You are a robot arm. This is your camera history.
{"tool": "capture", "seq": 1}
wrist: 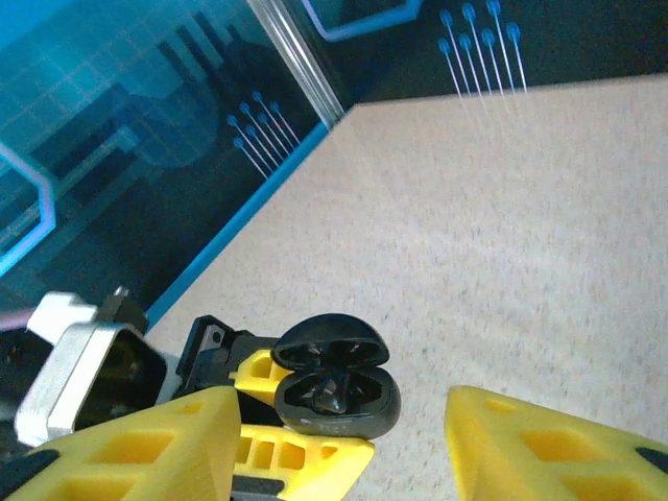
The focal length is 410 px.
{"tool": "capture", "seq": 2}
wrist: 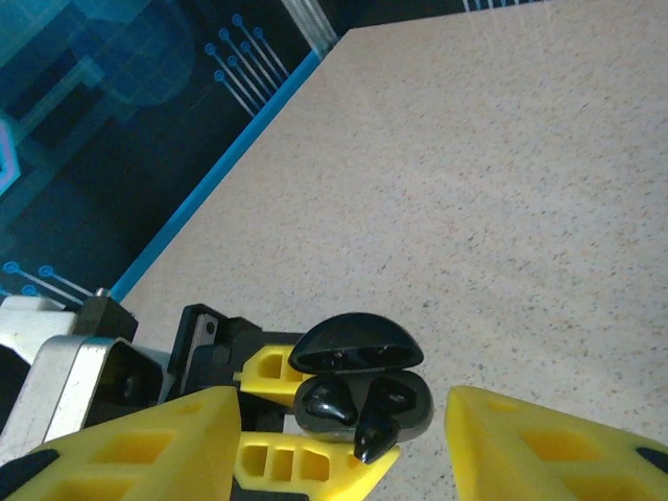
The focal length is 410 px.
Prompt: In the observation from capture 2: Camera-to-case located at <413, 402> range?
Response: around 136 millimetres

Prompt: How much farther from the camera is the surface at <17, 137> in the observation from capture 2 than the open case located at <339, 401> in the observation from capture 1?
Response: 421 millimetres

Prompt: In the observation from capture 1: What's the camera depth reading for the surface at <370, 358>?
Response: around 155 millimetres

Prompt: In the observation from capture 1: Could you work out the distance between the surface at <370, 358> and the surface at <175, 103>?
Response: around 702 millimetres

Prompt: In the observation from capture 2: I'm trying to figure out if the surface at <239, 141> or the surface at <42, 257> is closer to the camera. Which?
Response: the surface at <42, 257>

